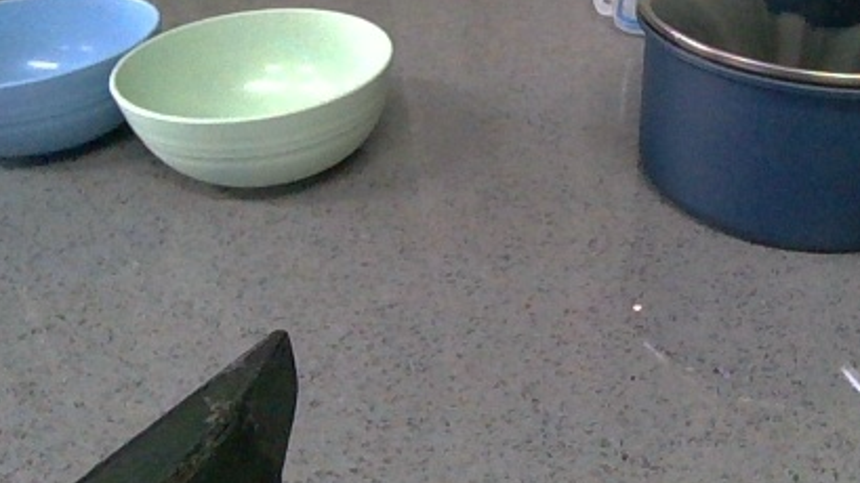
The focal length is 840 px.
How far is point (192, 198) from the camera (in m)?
0.414
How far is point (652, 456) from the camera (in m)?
0.281
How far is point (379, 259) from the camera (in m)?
0.374
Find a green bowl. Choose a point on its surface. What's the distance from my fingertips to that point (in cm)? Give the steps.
Where the fingertips would meet: pixel (621, 355), depth ≈ 10.0 cm
Green bowl: pixel (244, 99), depth ≈ 47.5 cm
Ahead = object depth - fingertip depth = 47.5 - 10.0 = 37.5 cm
Right of the fingertips ≈ -18.5 cm
Down from the fingertips ≈ -6.1 cm
Straight-line distance = √(ahead² + right² + down²) = √(37.5² + (-18.5)² + (-6.1)²) = 42.3 cm
